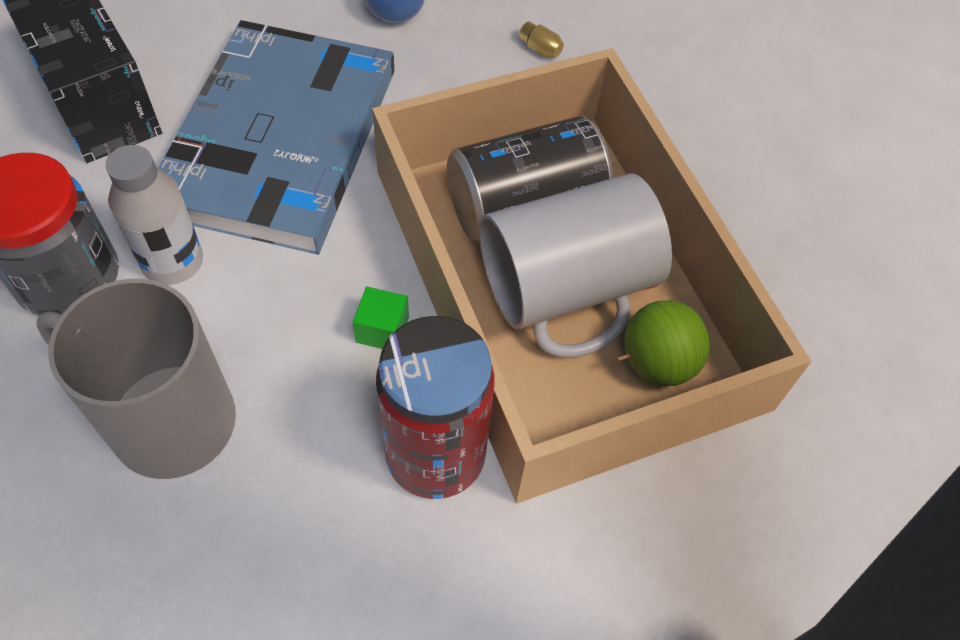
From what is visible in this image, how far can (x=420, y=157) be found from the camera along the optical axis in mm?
738

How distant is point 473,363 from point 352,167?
0.959ft

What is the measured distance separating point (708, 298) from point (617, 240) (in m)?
0.114

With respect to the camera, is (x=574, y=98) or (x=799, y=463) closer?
(x=799, y=463)

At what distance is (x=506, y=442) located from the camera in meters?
0.579

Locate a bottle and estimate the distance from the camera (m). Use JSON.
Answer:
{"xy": [152, 216], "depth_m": 0.617}

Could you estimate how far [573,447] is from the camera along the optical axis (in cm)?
55.4

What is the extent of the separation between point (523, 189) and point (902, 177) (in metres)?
0.342

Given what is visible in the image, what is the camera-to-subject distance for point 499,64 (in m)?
0.815

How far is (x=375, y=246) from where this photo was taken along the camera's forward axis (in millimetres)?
710

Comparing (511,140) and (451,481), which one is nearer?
(451,481)

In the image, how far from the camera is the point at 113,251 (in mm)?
675

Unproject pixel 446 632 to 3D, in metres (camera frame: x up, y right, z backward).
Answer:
(-0.194, -0.021, -0.565)

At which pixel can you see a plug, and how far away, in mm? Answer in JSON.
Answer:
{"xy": [541, 39], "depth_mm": 805}

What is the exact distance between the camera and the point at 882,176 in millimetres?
767

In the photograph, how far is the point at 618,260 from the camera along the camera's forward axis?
0.609 meters

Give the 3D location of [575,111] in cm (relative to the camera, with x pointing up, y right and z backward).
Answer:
(17.4, 8.0, -76.2)

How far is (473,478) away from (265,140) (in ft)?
1.069

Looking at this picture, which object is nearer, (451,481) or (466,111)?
(451,481)
